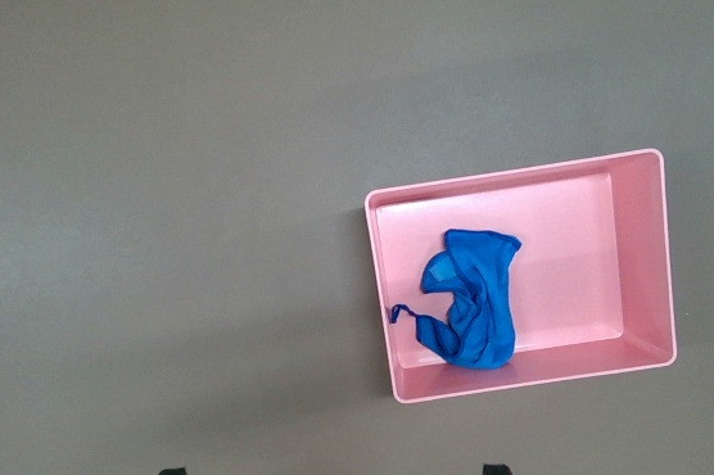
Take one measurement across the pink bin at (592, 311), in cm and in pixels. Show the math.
Actual span ≈ 33.9 cm
Edge pixels: (380, 298), (668, 255)
Apparent span = √((668 - 380)² + (298 - 255)²) = 291 px
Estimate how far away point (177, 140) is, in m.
0.626
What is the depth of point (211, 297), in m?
0.655
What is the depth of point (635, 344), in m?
0.624
